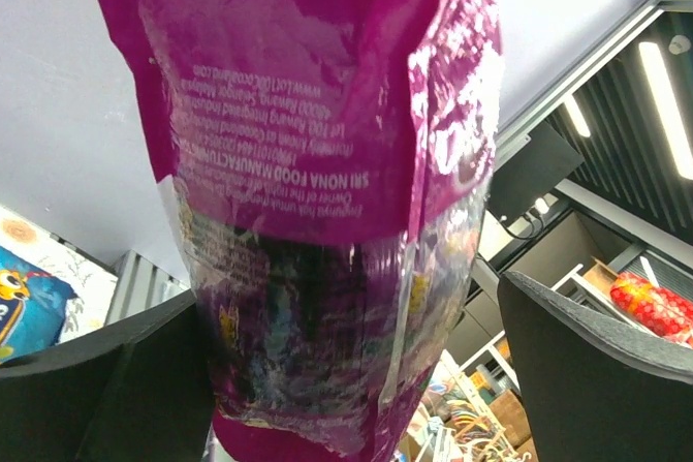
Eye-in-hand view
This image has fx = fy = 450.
[INFO] lateral gap from the fingertips to the magenta bag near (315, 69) (cm; use signs: + is right): -0.8
